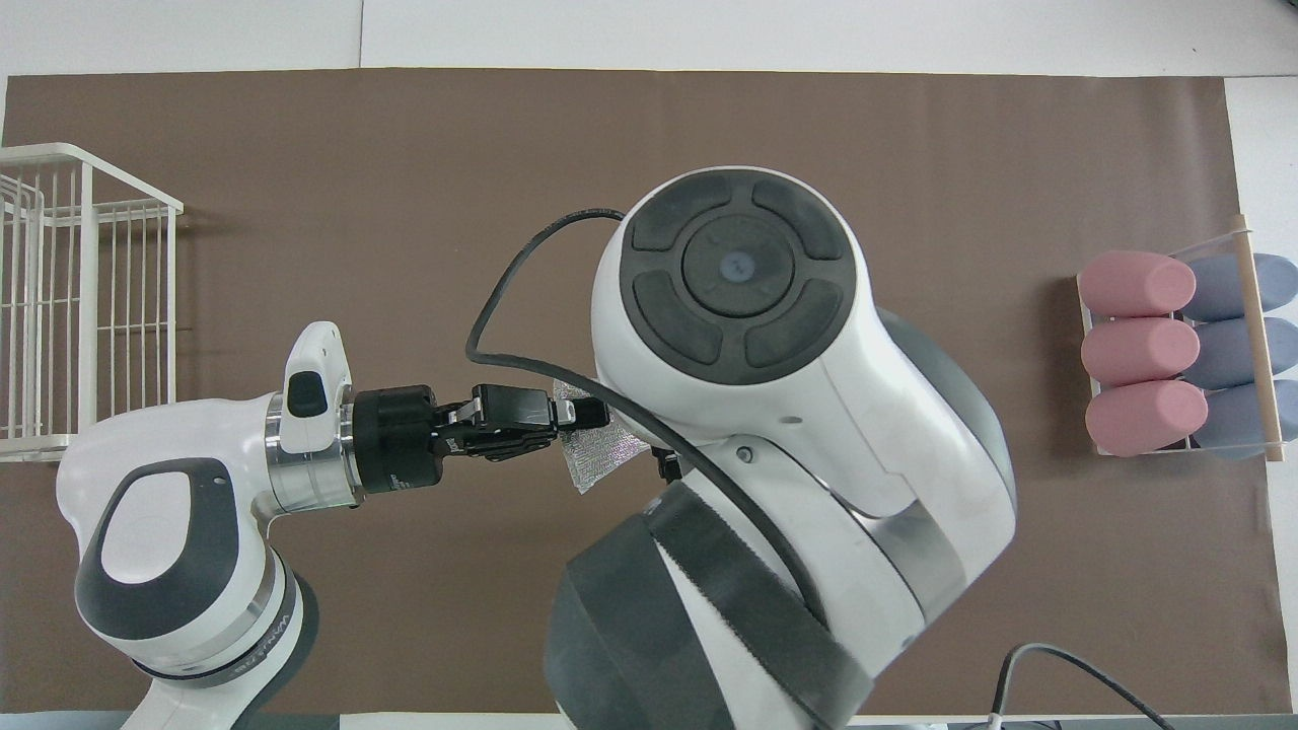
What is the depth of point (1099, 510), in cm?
83.9
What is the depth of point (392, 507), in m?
0.84
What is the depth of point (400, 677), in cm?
81.4
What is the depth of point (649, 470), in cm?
84.4
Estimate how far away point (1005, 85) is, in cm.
89.5
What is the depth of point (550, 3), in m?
0.91
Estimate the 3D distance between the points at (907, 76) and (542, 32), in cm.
47.8
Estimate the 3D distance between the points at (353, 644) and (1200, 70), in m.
1.28
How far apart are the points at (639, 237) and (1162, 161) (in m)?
0.97
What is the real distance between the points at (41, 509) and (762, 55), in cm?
105.4
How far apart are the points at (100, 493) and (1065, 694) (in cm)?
96.1
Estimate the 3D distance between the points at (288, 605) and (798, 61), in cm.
83.2
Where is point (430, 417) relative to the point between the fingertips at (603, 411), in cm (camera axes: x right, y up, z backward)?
-11.7, -0.1, 5.3
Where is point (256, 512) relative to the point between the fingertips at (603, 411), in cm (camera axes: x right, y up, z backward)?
-22.3, -6.1, 8.0
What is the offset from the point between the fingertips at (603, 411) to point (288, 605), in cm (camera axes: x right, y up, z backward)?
-21.0, -12.8, 6.3
